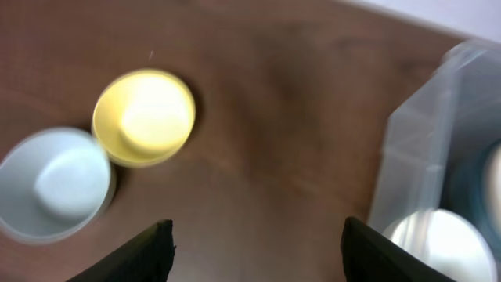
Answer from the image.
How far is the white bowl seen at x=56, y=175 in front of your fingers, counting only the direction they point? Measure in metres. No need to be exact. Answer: 0.20 metres forward.
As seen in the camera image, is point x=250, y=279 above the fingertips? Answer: No.
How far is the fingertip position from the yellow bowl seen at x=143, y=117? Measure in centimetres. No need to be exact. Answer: Approximately 30 centimetres.
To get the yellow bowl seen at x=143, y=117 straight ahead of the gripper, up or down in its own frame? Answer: Shift down.
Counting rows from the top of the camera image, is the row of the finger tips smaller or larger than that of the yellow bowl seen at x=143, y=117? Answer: The row number is larger for the finger tips.
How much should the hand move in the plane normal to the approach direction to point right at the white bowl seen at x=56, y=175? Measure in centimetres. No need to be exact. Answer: You'd move 25 centimetres to the left and 11 centimetres down.
